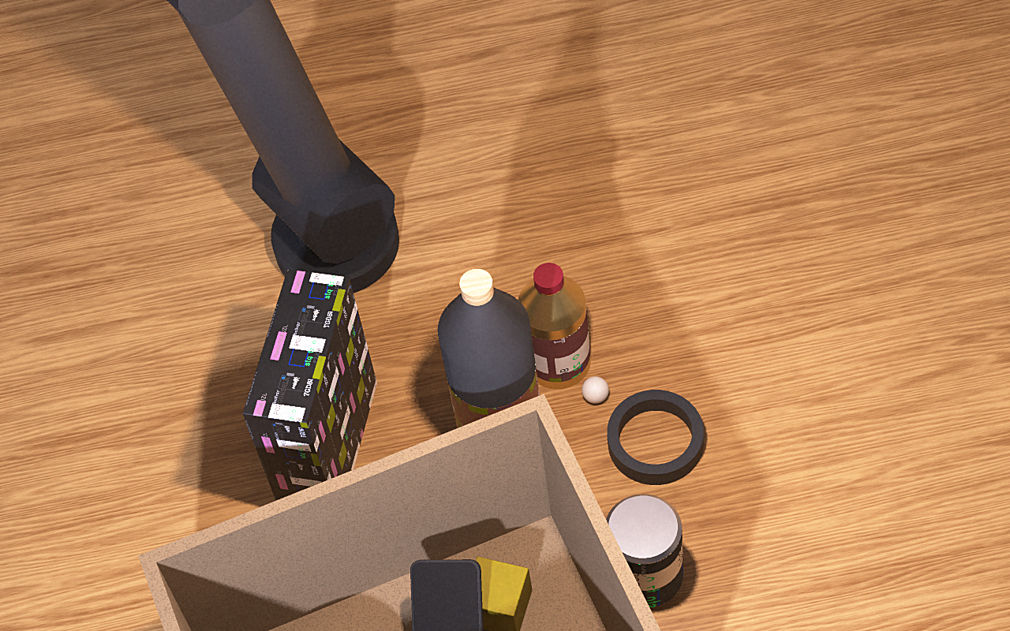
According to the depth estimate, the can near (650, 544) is 199 centimeters from the camera.
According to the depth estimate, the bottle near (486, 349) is 196 centimeters from the camera.
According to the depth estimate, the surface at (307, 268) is 228 centimeters from the camera.
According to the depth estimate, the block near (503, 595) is 203 centimeters from the camera.
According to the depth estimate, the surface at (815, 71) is 241 centimeters from the camera.
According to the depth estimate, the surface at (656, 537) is 199 centimeters from the camera.
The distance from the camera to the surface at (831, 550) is 209 centimeters.
